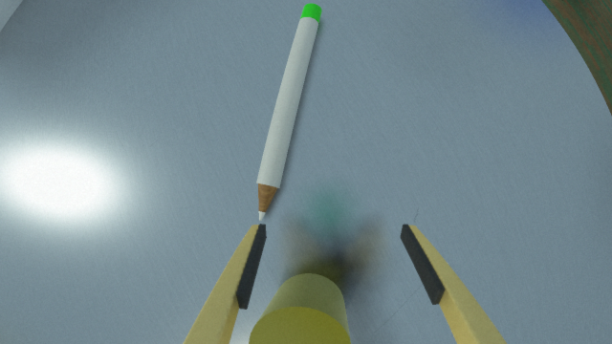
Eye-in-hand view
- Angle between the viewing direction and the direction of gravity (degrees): 9
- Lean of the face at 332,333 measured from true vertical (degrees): 90
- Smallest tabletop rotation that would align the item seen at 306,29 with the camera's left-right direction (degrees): 78
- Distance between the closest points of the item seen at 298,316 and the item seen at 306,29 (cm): 3.7
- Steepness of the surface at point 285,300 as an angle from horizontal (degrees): 90
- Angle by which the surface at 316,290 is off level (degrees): 90
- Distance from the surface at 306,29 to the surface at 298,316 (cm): 15.9
